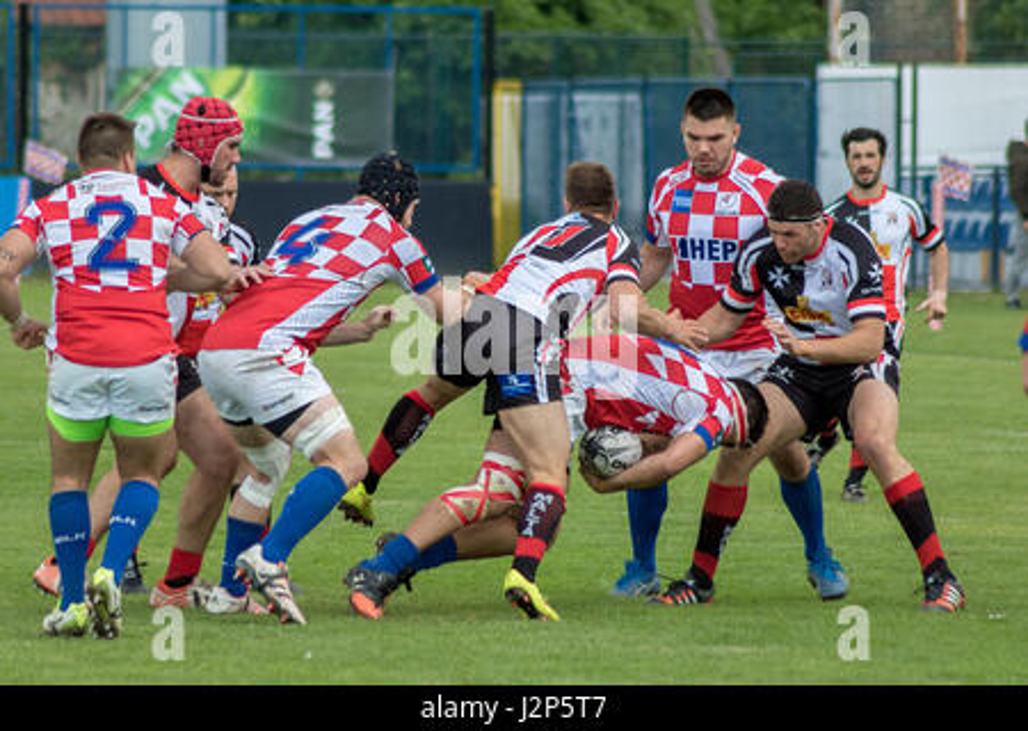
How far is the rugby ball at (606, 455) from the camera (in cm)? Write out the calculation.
Edges: (578, 452), (643, 452)
Physical size ≈ 25.5 cm
Size in pixels = 643 - 578 = 65 px
Focal length ≈ 4080 px
Depth = focal length · physical size / size in pixels = 4080 · 25.5 / 65 = 1600.6 cm
